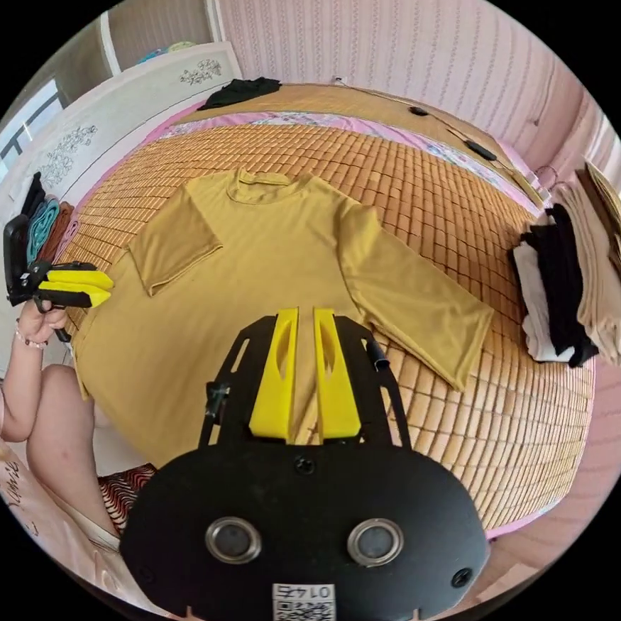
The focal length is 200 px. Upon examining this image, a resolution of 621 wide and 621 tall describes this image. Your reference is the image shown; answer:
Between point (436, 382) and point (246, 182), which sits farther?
point (246, 182)

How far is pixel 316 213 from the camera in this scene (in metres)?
0.31

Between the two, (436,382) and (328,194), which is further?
(328,194)

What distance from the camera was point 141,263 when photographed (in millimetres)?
284

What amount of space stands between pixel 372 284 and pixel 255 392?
0.737 feet

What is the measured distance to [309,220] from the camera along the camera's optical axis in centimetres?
30.4

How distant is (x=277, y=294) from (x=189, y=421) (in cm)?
19.5

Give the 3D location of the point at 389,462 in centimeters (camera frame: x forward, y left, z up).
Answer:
(4.3, -2.2, -4.2)

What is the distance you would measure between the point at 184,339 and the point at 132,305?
139mm

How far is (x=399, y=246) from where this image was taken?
0.28 metres

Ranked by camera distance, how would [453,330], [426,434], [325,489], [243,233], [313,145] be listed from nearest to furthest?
[325,489] < [426,434] < [453,330] < [243,233] < [313,145]

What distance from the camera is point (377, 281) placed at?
25.9 cm

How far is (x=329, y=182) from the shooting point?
0.35 metres

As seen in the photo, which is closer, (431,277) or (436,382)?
(436,382)

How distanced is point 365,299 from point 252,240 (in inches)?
7.48

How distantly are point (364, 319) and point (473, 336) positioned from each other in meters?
0.17

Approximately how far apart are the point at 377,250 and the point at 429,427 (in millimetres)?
248

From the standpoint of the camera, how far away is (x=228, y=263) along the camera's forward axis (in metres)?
0.28

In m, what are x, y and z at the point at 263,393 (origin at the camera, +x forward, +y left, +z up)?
(0.069, 0.017, -0.031)

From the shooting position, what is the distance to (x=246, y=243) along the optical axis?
29.1cm

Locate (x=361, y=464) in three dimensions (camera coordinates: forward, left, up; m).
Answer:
(0.044, -0.014, -0.042)

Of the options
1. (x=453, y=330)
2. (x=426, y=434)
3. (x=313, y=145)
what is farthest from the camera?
(x=313, y=145)

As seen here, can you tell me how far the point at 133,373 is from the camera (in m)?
0.21
